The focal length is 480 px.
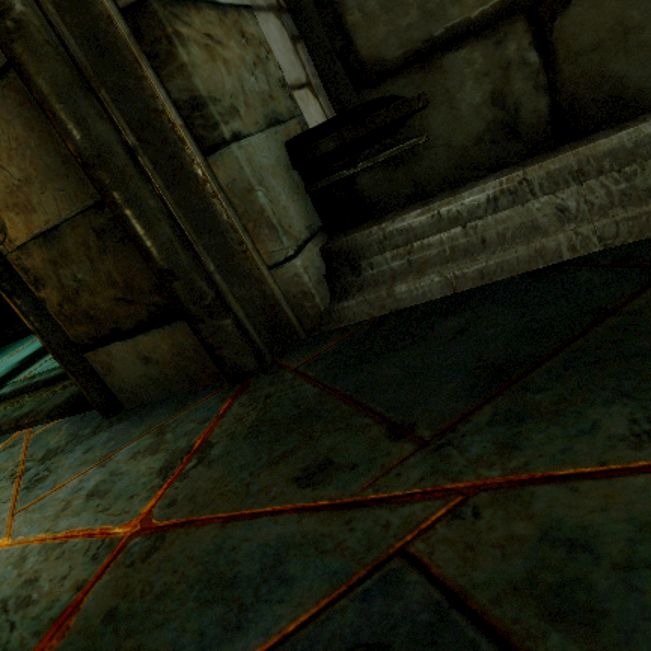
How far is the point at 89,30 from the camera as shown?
1077 mm

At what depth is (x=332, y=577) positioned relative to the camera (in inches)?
23.9

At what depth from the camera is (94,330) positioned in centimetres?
142

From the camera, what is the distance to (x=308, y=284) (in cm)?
131

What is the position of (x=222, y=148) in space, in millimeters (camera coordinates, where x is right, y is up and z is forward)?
(-241, 428, 1176)

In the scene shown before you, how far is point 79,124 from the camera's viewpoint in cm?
105

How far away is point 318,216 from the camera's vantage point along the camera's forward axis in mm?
1441

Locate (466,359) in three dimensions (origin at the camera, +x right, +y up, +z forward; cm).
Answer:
(26, -6, 86)

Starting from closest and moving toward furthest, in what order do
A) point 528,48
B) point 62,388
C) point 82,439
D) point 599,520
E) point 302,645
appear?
point 599,520 → point 302,645 → point 528,48 → point 82,439 → point 62,388

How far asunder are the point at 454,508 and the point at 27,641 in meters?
0.70

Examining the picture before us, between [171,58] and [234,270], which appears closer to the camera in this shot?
[171,58]

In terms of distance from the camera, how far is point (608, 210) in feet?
3.27

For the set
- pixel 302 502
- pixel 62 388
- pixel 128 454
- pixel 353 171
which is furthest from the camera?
pixel 62 388

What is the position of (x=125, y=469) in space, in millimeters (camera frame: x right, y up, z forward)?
(-446, -325, 1173)

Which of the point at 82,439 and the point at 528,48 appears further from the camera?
the point at 82,439

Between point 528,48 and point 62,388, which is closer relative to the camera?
point 528,48

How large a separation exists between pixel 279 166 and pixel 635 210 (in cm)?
88

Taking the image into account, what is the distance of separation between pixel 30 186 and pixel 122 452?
0.68 m

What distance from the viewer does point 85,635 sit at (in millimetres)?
756

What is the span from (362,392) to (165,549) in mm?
419

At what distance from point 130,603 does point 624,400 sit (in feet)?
2.49

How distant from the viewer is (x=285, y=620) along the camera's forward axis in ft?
1.94

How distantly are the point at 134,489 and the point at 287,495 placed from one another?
1.44ft
